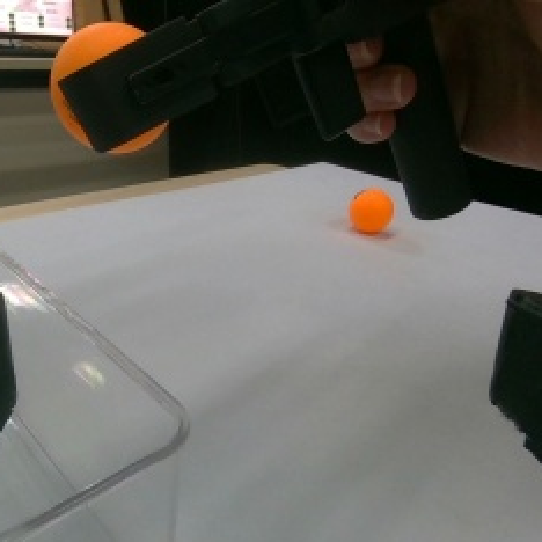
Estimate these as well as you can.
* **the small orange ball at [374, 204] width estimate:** 0.036 m
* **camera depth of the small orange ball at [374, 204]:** 0.452 m
